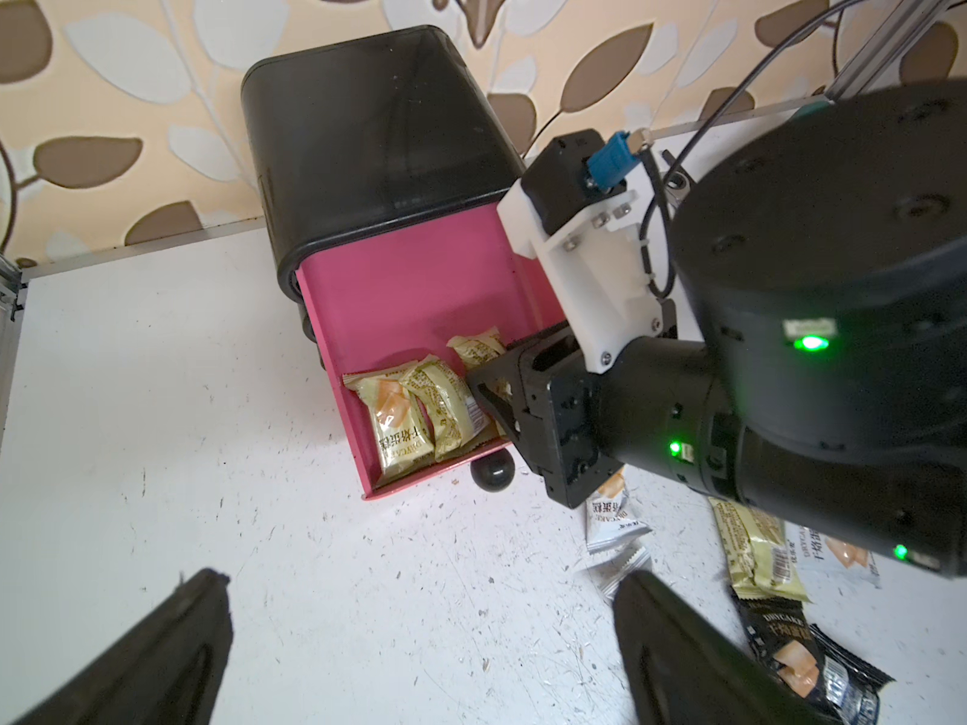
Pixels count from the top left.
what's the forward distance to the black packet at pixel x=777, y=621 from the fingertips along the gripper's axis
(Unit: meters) Around 0.130 meters.
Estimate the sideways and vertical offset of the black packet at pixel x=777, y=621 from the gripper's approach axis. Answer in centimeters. 27.1 centimeters right / 22.1 centimeters down.
